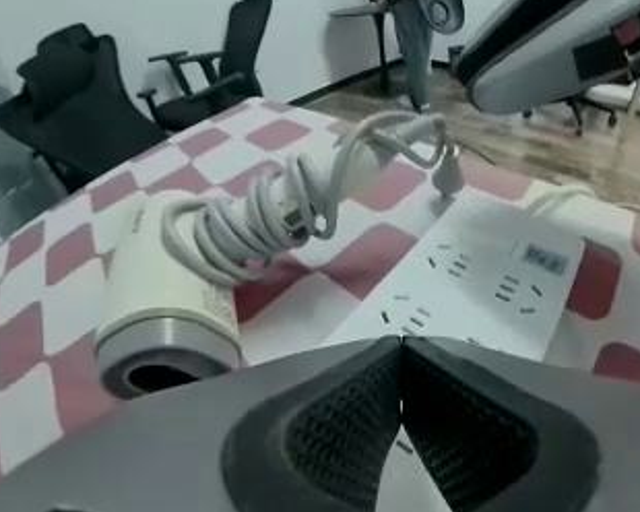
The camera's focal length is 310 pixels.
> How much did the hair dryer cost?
I can't tell the hair dryer's price from the photo.
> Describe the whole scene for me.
A pale hair dryer with its cord wrapped around the handle lies on a red and white checkered tablecloth, next to a white power strip. Dark gripper fingers are in the foreground, and part of another robotic-looking device shows at the upper right. Behind the table are black office chairs, a wooden floor and the legs of a person standing.
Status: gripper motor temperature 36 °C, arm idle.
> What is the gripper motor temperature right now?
36 °C
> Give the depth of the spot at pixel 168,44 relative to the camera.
Close to 172.1cm.
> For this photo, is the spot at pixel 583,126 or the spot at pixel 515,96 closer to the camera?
Looks like the spot at pixel 515,96.
